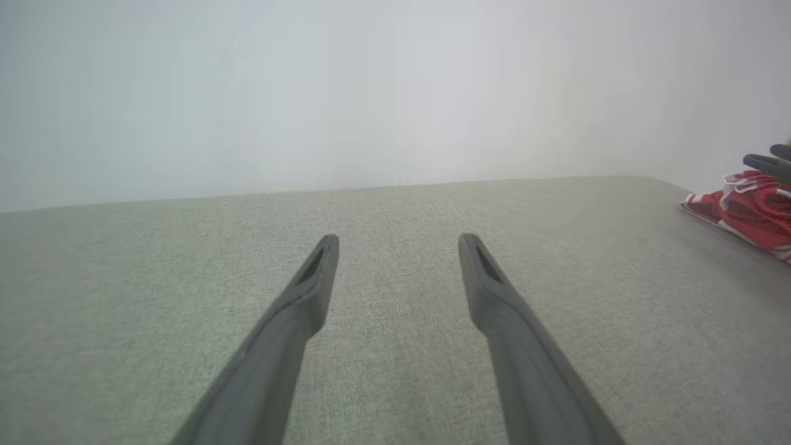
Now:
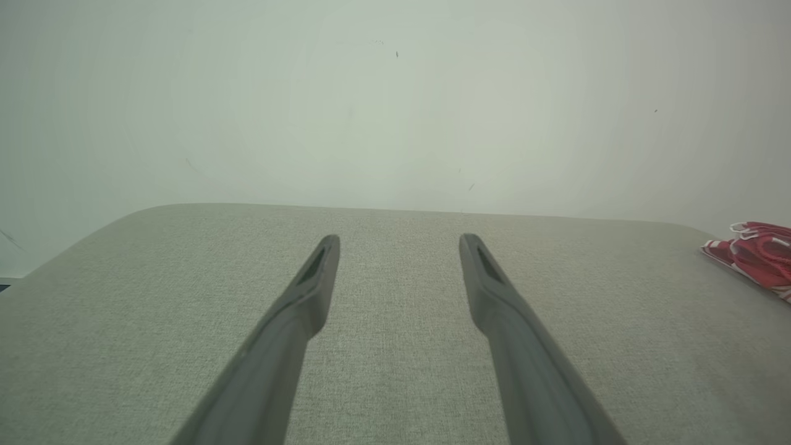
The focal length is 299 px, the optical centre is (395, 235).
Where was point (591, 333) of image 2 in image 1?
[606, 374]
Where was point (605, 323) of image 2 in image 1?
[620, 348]
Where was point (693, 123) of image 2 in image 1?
[649, 60]
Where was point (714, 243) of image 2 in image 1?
[696, 198]
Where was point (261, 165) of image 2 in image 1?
[107, 143]
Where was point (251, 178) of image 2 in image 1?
[96, 163]
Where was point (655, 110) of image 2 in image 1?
[611, 43]
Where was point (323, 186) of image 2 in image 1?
[208, 165]
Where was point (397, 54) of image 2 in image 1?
out of view
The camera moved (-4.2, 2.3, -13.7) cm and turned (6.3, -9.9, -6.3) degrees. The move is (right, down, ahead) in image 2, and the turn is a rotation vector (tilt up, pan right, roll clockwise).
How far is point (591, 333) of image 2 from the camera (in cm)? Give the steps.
Match in image 1: (606, 374)
Lens distortion: small
Without the rotation = (606, 374) rotated by (-6.3, 9.9, 6.3) degrees = (692, 475)
Shift in y = 475 - 333 = 142 px
Pixels from centre = 475 - 235 = 240 px
Depth = (focal length × move down - pixels from centre × move ahead) / shift = (299 × 2.3 - 240 × (-13.7)) / 142 = (687.7 - (-3288)) / 142 = 3975.7 / 142 = 28.0 cm
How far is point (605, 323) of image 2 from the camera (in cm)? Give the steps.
Match in image 1: (620, 348)
Lens distortion: small
Without the rotation = (620, 348) rotated by (-6.3, 9.9, 6.3) degrees = (712, 445)
Shift in y = 445 - 323 = 122 px
Pixels from centre = 445 - 235 = 210 px
Depth = (focal length × move down - pixels from centre × move ahead) / shift = (299 × 2.3 - 210 × (-13.7)) / 122 = (687.7 - (-2877)) / 122 = 3564.7 / 122 = 29.2 cm
